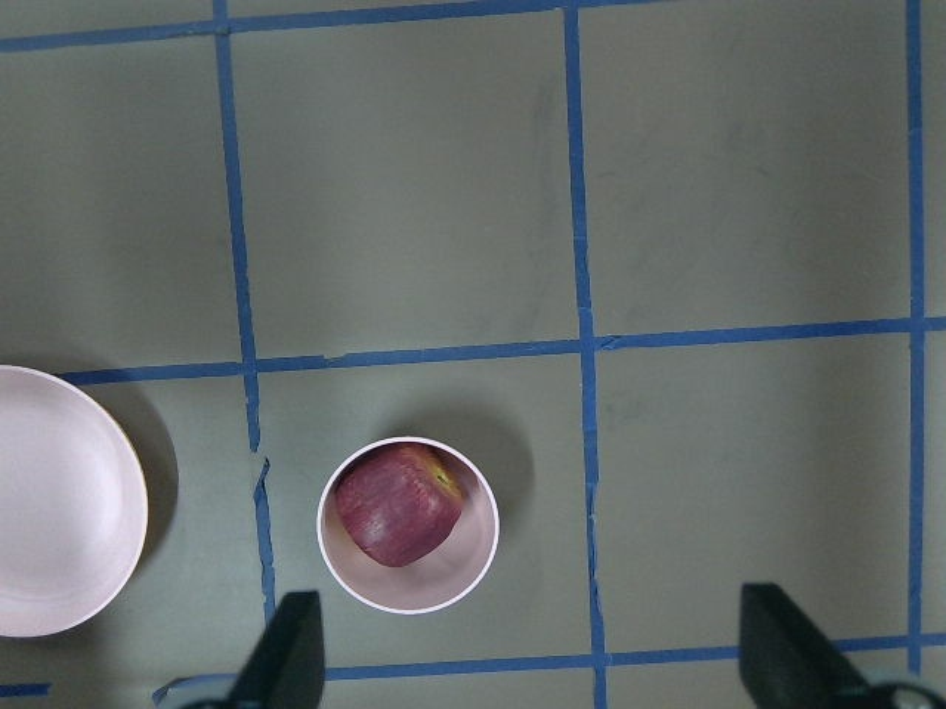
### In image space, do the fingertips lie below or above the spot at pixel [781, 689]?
Above.

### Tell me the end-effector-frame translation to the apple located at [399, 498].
Left 2.6 in, then down 2.7 in, then forward 11.7 in.

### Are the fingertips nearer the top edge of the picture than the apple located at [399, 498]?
No.

